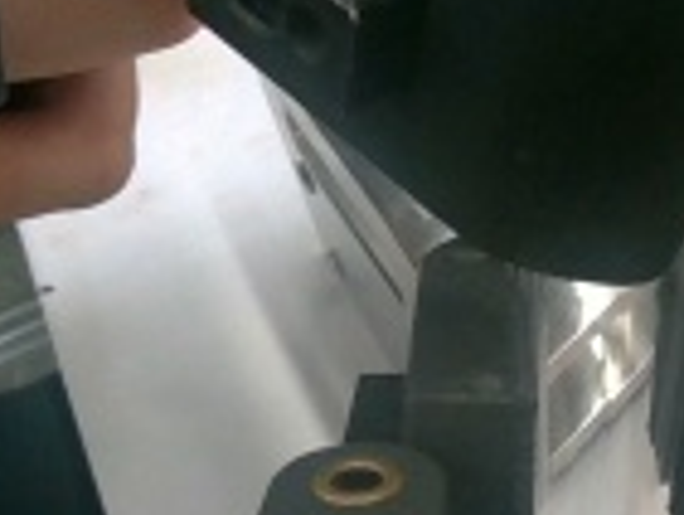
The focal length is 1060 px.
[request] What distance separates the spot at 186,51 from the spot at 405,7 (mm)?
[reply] 342
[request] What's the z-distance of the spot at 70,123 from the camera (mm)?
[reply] 160
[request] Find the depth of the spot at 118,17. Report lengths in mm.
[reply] 140
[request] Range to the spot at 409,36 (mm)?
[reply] 67
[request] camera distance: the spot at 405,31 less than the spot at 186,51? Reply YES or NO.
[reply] YES
